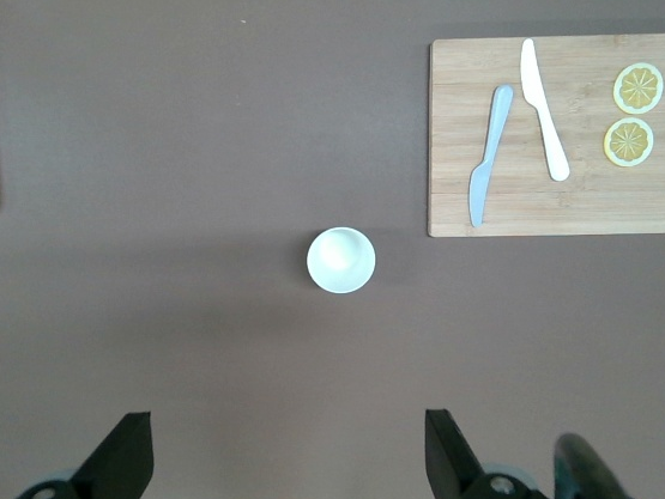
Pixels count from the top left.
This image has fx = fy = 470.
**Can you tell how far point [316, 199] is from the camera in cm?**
approximately 59.6 centimeters

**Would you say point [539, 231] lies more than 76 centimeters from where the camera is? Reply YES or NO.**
NO

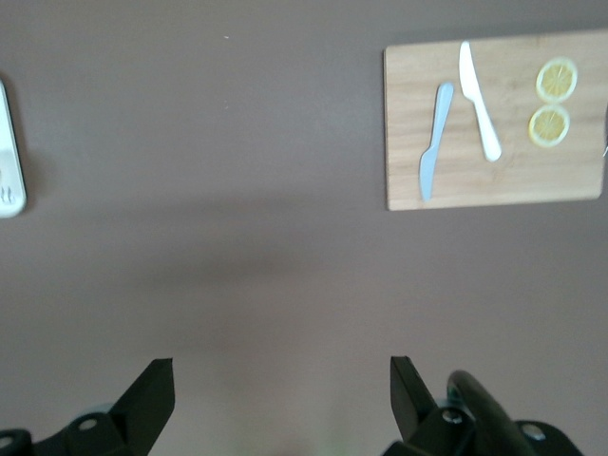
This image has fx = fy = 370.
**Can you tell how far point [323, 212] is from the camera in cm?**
approximately 58.5 centimeters

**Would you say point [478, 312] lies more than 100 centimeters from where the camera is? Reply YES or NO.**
NO

